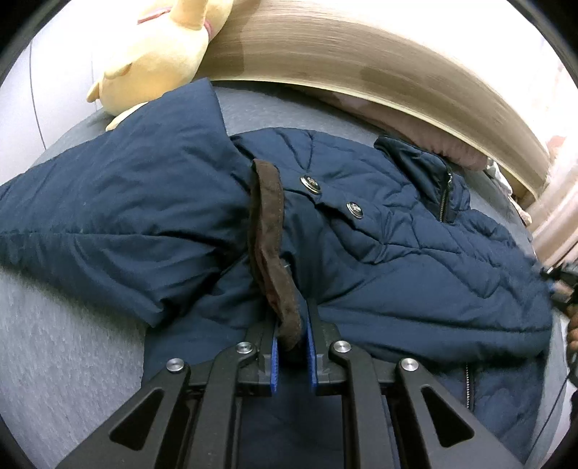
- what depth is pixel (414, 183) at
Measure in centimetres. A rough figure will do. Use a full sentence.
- The distance between the lens and pixel (414, 183) is 23 centimetres.
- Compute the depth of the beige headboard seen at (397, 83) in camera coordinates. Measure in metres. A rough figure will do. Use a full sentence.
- The beige headboard seen at (397, 83) is at a depth of 0.29 metres.
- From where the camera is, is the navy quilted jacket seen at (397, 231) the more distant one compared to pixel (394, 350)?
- Yes.
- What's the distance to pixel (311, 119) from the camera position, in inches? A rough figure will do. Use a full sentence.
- The range from the camera to pixel (311, 119) is 13 inches.
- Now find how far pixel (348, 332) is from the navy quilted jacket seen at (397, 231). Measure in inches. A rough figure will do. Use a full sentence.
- The actual distance between the navy quilted jacket seen at (397, 231) and pixel (348, 332) is close to 4 inches.
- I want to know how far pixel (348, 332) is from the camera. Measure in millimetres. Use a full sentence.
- From the viewpoint of this photo, pixel (348, 332) is 118 millimetres away.
